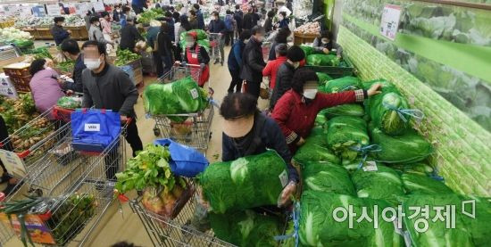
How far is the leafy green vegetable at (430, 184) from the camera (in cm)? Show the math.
Edge pixels: (405, 188), (452, 189)
Actual size ≈ 34.4 cm
Size in the image = √((452 − 405)² + (189 − 188)²) = 47 px
Focal length ≈ 290 px
Depth = focal length × actual size ÷ size in the image = 290 × 34.4 ÷ 47 = 212.3 cm
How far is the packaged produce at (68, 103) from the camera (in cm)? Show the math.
Edge pixels: (57, 103), (82, 102)
Actual size ≈ 34.1 cm
Size in the image = √((82 − 57)² + (103 − 102)²) = 25 px
Depth = focal length × actual size ÷ size in the image = 290 × 34.1 ÷ 25 = 395.6 cm
